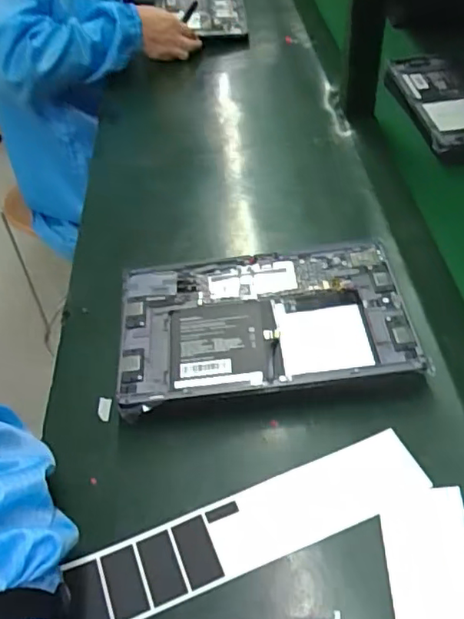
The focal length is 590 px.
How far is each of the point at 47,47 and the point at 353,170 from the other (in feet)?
1.69

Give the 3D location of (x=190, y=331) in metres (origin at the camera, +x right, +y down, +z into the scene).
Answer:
(-0.038, 0.020, 0.528)

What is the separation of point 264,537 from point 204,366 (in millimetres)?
149

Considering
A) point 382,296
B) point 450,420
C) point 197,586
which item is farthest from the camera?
point 382,296

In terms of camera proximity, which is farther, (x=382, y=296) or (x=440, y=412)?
(x=382, y=296)

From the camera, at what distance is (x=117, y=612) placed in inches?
15.20

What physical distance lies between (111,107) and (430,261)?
547 mm

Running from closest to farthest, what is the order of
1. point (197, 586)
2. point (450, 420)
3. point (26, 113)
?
point (197, 586) < point (450, 420) < point (26, 113)

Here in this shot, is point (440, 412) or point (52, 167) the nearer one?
point (440, 412)

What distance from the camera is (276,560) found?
39.9cm

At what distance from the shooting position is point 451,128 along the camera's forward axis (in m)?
0.75

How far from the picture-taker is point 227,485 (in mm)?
443

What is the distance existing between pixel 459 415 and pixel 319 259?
0.661 feet

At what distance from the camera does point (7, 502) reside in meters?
0.34

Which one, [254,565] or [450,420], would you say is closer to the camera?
[254,565]

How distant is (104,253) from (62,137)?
448 millimetres

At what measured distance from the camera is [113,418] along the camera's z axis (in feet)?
1.64

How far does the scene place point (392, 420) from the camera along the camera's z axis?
468 mm

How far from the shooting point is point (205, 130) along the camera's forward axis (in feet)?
2.77

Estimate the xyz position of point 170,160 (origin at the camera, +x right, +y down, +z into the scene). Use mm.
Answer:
(-84, -201, 803)

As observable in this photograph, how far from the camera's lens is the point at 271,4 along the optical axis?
3.681 ft

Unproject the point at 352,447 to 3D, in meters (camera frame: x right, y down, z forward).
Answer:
(0.095, 0.108, 0.453)

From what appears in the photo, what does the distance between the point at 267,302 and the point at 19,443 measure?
24.8 cm
